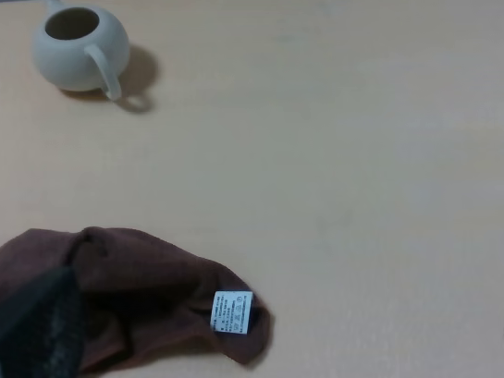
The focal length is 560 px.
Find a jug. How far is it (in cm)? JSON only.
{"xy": [78, 45], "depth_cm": 49.6}
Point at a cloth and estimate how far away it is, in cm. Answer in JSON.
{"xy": [133, 296], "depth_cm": 37.1}
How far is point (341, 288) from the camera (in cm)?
40.7
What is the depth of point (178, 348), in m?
0.380
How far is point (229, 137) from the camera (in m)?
0.503
